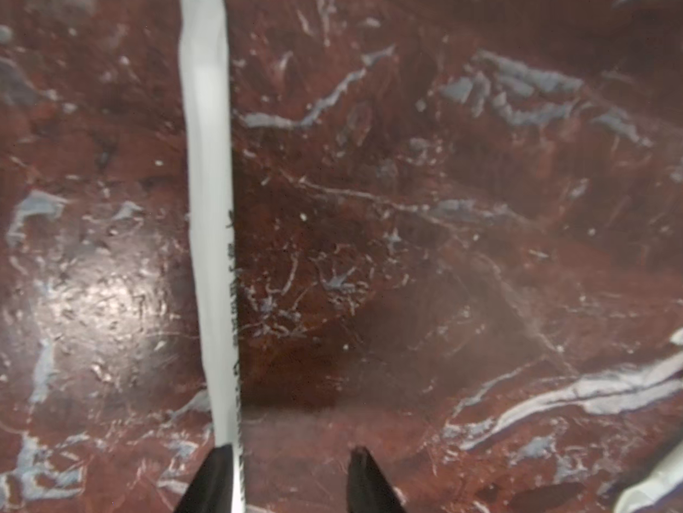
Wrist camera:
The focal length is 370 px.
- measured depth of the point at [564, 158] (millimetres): 106
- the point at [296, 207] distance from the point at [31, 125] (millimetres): 61
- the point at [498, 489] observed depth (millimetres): 141
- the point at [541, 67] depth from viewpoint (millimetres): 97
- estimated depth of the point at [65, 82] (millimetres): 70
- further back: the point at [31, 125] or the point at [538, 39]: point at [538, 39]
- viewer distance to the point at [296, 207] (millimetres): 92
